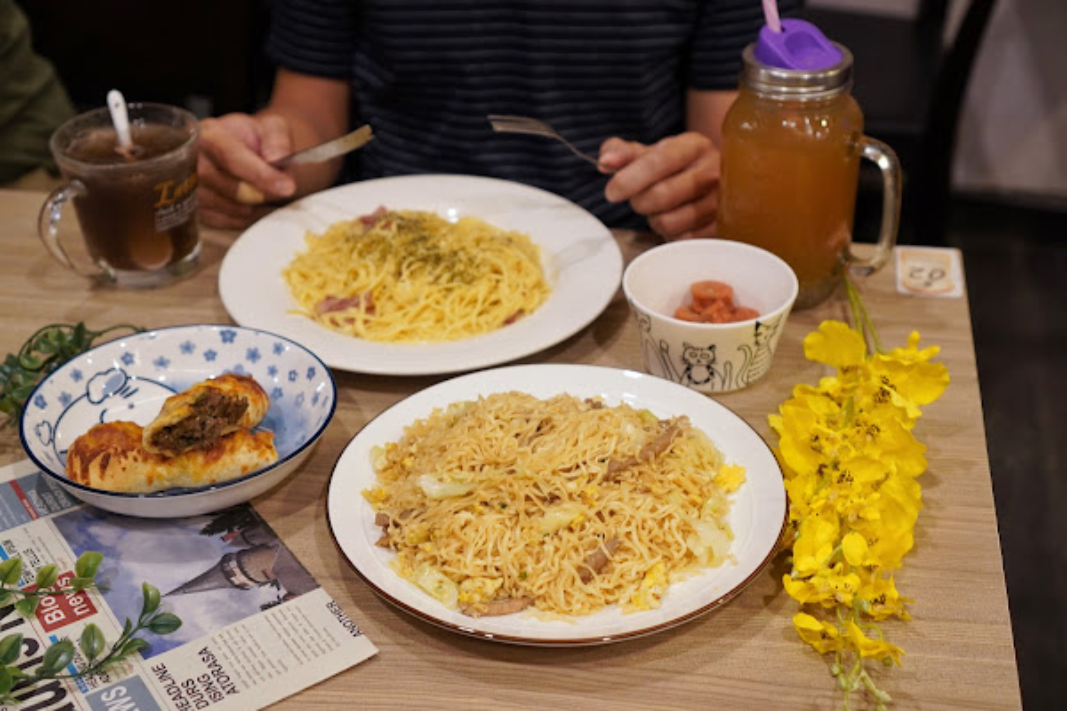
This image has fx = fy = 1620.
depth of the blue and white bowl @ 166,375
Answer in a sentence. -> From where the picture was taken, the blue and white bowl @ 166,375 is about 933 millimeters away.
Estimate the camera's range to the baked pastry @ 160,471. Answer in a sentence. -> Measured from the camera, the baked pastry @ 160,471 is 833 millimeters away.
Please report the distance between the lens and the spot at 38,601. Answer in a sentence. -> Along the camera's viewing axis, the spot at 38,601 is 783 millimeters out.
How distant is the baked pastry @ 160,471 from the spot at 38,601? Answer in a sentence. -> From the spot at 38,601 to the baked pastry @ 160,471 it is 91 millimeters.
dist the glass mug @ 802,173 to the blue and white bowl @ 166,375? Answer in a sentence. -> distance from the glass mug @ 802,173 to the blue and white bowl @ 166,375 is roughly 390 millimeters
